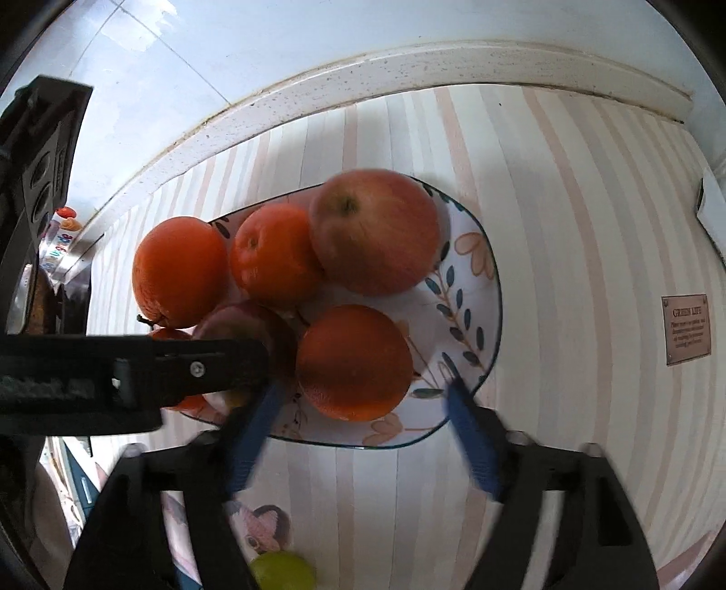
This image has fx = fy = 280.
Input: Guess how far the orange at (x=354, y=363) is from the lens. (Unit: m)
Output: 0.115 metres
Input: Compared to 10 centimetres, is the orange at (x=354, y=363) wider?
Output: No
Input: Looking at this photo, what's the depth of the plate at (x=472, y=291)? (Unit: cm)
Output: 13.7 centimetres
